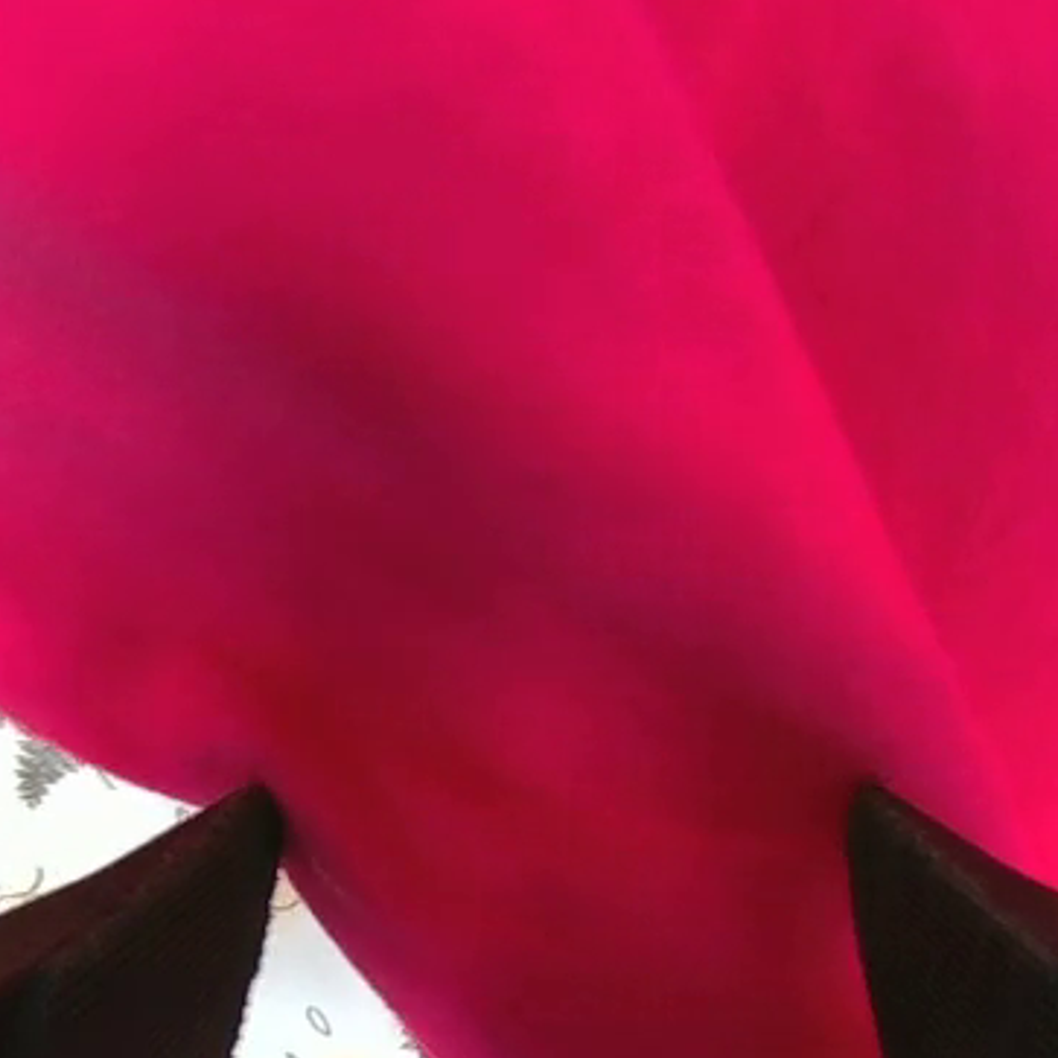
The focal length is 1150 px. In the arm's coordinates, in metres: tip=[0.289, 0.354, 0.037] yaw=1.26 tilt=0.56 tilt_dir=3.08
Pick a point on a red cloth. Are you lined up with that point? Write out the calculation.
Red cloth: pixel (558, 412)
Where the gripper would land: (563, 796)
Gap right in the image ≈ -0.001 m
Gap up in the image ≈ 0.050 m
Image right, in the arm's axes = (cos(yaw), sin(yaw)) = (cos(1.26), sin(1.26)) = (0.306, 0.952)
Image up, in the arm's axes = (-sin(yaw), cos(yaw)) = (-0.952, 0.306)
Move = gap right * image right + gap up * image up = -0.001 * (0.306, 0.952) + 0.050 * (-0.952, 0.306) = (-0.048, 0.014) m
Target = tip + move = (0.289, 0.354) + (-0.048, 0.014) = (0.241, 0.368) m
Length of the move = sqrt((-0.048)^2 + 0.014^2) = 0.050 m
Lined up (within 0.02 m)? 0.050 >= 0.02, so no
